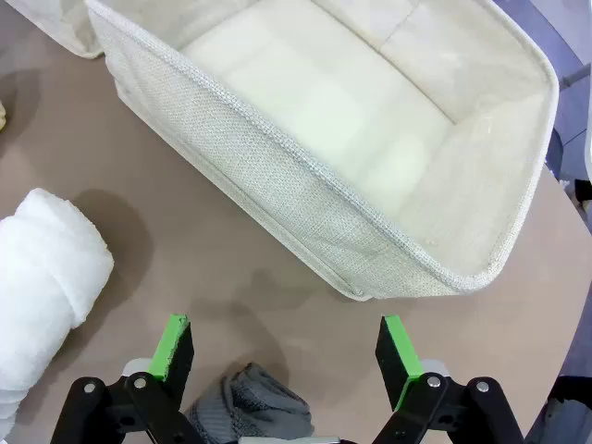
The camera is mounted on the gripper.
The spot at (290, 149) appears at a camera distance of 125 mm.
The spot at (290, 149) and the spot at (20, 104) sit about 278 mm from each other.
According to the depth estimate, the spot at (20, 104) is 215 mm from the camera.
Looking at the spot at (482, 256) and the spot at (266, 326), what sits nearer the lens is the spot at (482, 256).
